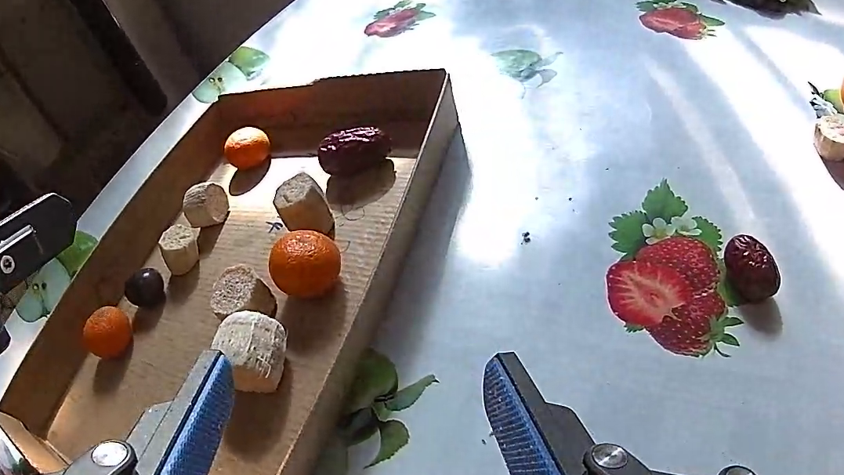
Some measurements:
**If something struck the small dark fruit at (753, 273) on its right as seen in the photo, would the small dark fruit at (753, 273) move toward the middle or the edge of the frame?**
the middle

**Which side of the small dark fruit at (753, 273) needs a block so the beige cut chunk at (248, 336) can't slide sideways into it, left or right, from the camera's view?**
left

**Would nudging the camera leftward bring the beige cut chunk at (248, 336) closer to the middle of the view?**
yes

